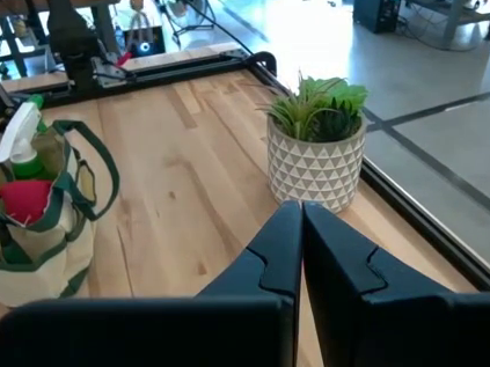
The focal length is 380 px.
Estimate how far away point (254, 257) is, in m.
0.071
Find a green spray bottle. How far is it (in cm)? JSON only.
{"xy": [16, 151], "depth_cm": 41.1}
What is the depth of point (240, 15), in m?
3.904
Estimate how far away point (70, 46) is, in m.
0.702
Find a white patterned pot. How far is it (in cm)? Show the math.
Pixel: (313, 168)
Edges: (269, 164), (360, 164)
Size in pixels = 360 - 269 = 91 px
True size ≈ 12.0 cm
Distance from the camera = focal length * true size / size in pixels = 380 * 12.0 / 91 = 50.1 cm
